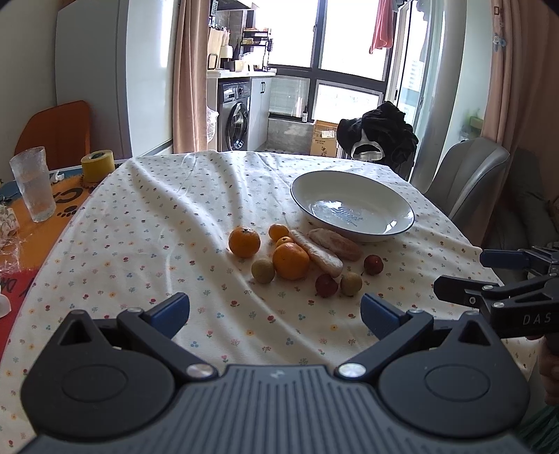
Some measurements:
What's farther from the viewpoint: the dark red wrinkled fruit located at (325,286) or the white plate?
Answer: the white plate
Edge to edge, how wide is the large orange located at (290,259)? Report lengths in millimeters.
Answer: around 41 millimetres
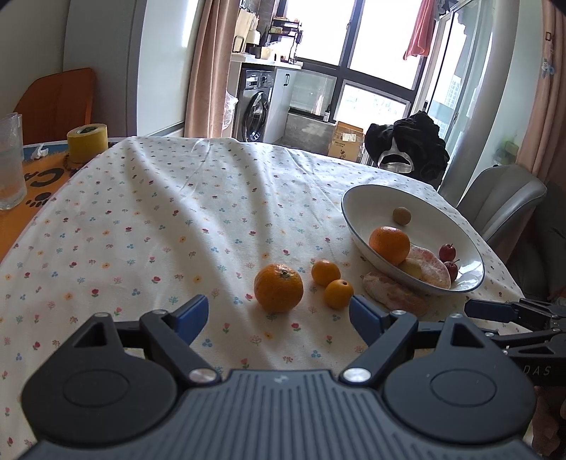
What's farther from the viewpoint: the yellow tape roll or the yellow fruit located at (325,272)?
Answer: the yellow tape roll
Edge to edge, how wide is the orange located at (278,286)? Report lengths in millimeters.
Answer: around 38 millimetres
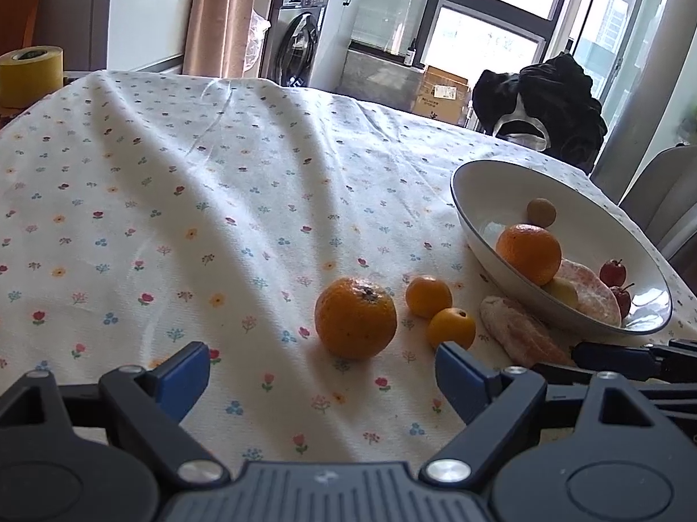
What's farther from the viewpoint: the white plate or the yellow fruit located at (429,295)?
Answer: the white plate
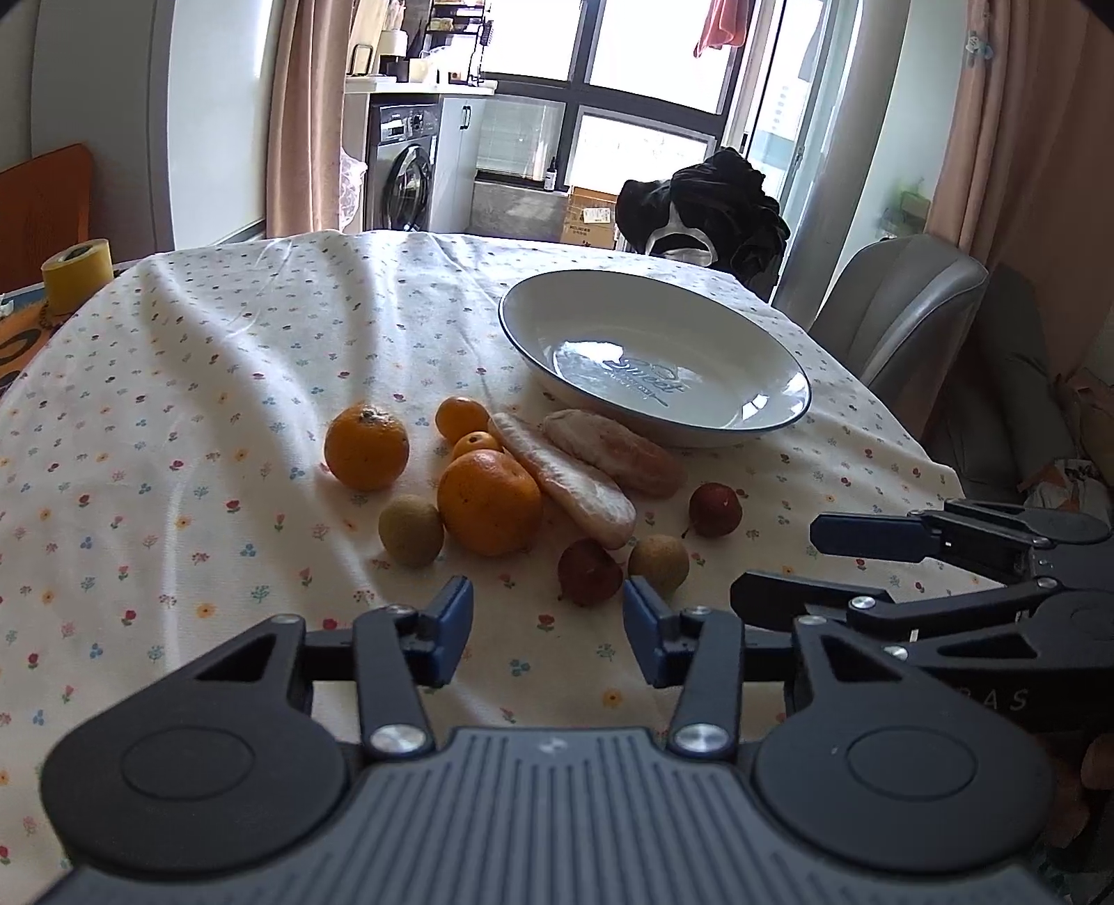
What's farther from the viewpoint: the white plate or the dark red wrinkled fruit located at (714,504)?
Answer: the white plate
